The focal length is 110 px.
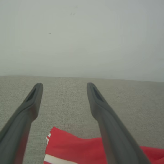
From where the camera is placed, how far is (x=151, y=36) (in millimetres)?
612

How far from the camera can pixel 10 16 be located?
0.478 meters

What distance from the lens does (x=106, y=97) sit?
1.232ft

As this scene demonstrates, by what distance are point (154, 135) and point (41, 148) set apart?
0.818 ft

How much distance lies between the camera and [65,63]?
24.57 inches

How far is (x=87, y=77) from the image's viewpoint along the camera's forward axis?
68.2cm

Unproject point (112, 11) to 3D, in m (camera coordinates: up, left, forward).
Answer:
(0.331, -0.143, 0.526)

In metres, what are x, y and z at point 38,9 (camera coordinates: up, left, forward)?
(0.333, 0.200, 0.481)

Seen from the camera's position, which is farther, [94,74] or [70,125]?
[94,74]

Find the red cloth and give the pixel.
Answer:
(69, 145)

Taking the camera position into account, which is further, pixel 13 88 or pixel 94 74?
pixel 94 74

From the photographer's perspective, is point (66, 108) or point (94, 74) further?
point (94, 74)

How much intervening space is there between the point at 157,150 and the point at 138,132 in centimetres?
4.5

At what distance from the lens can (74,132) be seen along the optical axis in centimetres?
25.0

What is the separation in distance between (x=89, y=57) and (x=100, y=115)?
0.569 metres

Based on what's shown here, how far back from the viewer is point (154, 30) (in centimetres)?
59.8

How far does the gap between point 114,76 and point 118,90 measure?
297 millimetres

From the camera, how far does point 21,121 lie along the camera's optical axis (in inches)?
2.44
